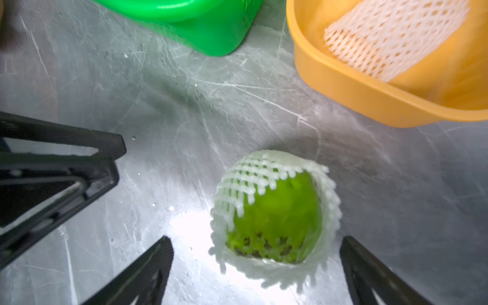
fingertip closer (the yellow tray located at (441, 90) or the green basket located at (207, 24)):
The green basket.
